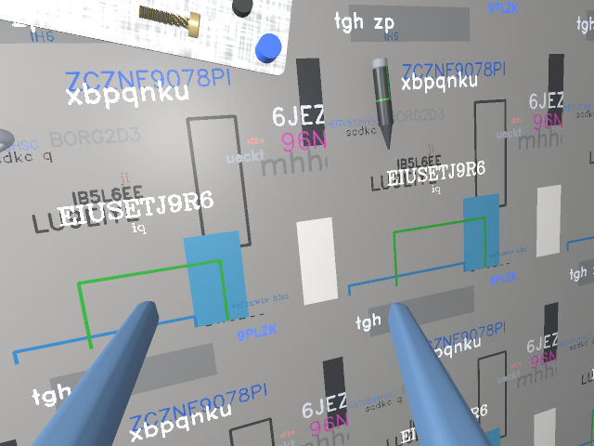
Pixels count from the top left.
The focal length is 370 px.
(1) Say whether the marker at (383, 98) sits closer to the lens than the bolt at (172, 19) does. True or false?
Solution: false
(2) depth from camera for the cap at (268, 48)
Use a full sentence.
Solution: The distance between the lens and the cap at (268, 48) is 330 mm.
(3) i need the depth for the spot at pixel (437, 175)
Use a full sentence.
Solution: The scene depth at the spot at pixel (437, 175) is 420 mm.
(4) How far does the marker at (383, 98) sit from the spot at pixel (165, 398)? Use a full sentence.
Solution: From the spot at pixel (165, 398) to the marker at (383, 98) it is 364 mm.
(5) Which is nearer in depth, the spot at pixel (247, 386) or the spot at pixel (142, 96)? Use a full sentence.
Solution: Of the spot at pixel (247, 386) and the spot at pixel (142, 96), the shallower in depth is the spot at pixel (142, 96).
(6) Now determine: the spot at pixel (99, 99) or the spot at pixel (165, 398), which is farther from the camera? Use a full sentence.
Solution: Of the spot at pixel (99, 99) and the spot at pixel (165, 398), the one farther from the camera is the spot at pixel (165, 398).
